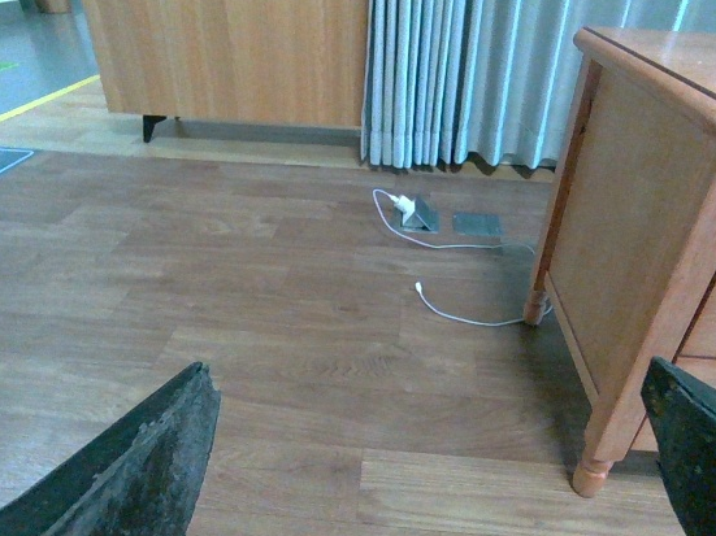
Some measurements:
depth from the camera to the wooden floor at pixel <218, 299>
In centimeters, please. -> 103.8
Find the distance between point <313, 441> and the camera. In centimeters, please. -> 74.8
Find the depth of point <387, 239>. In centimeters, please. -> 125.2
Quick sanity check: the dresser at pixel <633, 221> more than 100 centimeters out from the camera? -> nope
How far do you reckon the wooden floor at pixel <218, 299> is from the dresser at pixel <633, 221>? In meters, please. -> 0.761
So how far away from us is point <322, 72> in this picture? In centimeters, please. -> 158.7
